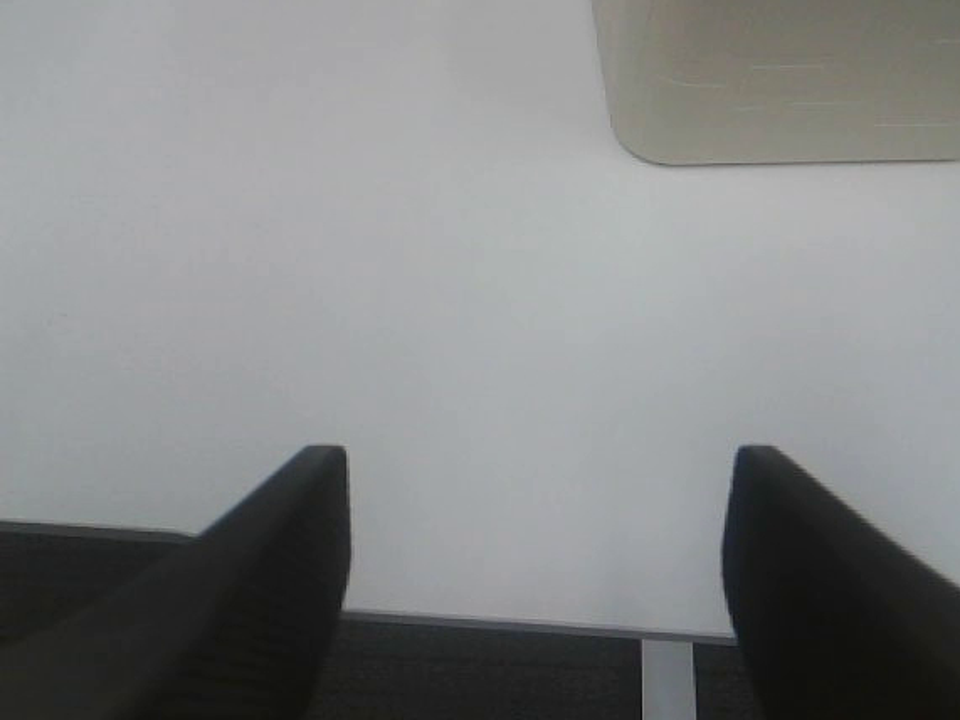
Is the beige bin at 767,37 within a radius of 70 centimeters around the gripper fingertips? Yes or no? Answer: Yes
